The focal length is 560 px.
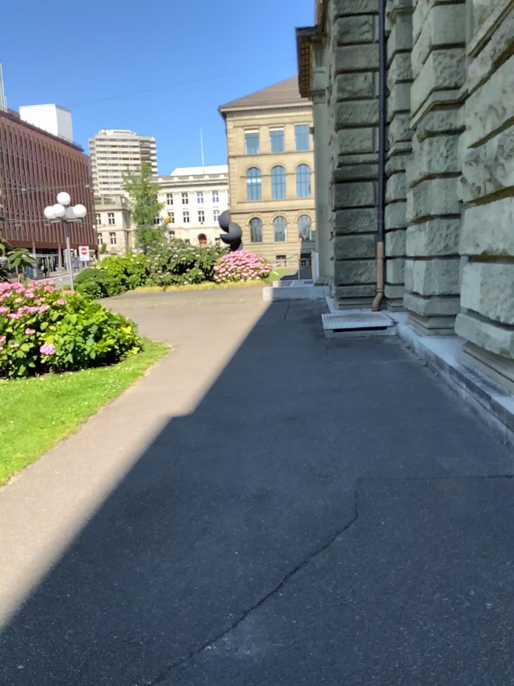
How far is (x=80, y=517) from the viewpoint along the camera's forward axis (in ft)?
10.9

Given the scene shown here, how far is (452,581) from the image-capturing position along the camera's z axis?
249cm

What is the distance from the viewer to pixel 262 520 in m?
3.15

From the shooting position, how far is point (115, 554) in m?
2.87

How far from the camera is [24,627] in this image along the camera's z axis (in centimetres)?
235

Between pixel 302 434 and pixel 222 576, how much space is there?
6.43 feet

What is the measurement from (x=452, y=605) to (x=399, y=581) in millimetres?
256

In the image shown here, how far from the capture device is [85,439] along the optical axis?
187 inches

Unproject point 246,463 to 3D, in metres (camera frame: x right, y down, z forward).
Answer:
(-0.07, 0.90, 3.96)

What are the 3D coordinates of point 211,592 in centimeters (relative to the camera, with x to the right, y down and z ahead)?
(-20, 115, 252)

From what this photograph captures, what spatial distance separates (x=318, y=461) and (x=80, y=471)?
1693mm

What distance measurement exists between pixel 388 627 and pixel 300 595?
16.1 inches

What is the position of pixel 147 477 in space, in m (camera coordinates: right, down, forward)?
(-0.74, 0.96, 3.83)

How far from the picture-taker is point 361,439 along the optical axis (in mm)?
4312

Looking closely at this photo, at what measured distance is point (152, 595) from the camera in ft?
8.28

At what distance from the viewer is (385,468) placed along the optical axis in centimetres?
375

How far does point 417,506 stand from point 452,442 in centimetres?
110
